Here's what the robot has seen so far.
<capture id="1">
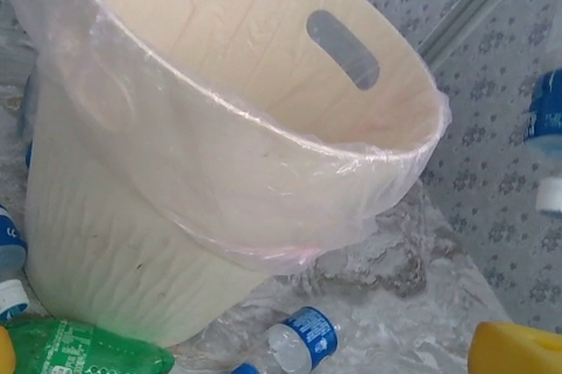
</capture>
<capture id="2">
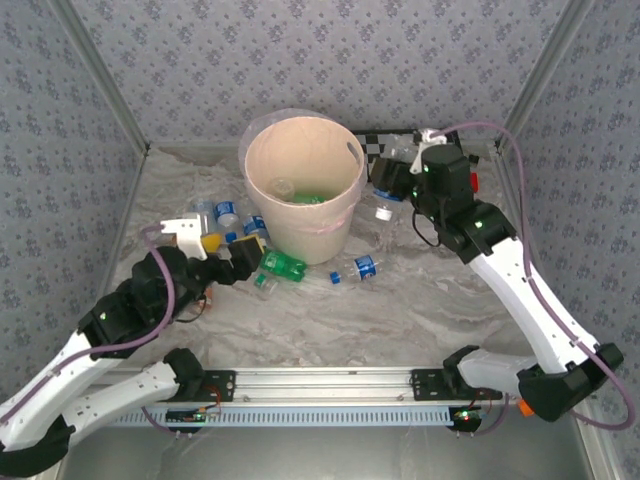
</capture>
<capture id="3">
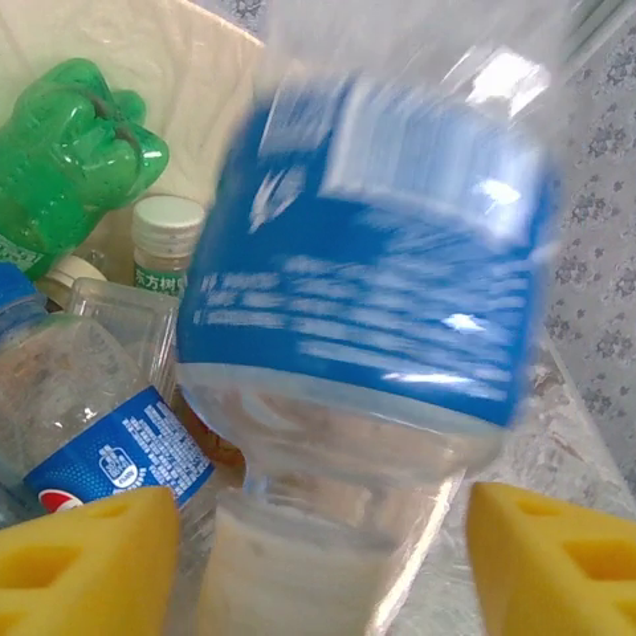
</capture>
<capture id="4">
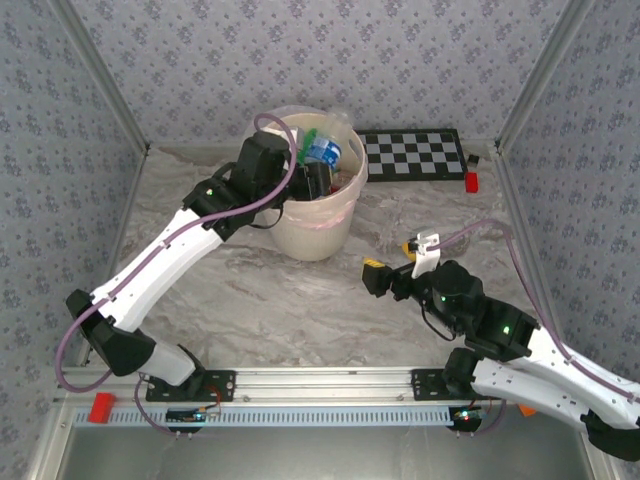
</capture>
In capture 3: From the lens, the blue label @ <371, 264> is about 8.5cm away.
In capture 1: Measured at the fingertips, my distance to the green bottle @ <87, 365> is 27.9cm.
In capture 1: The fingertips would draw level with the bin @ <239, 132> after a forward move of 11.6cm.
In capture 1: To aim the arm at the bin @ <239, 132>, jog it 0.0cm right and 0.5cm up.
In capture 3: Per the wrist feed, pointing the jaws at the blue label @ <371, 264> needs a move up.
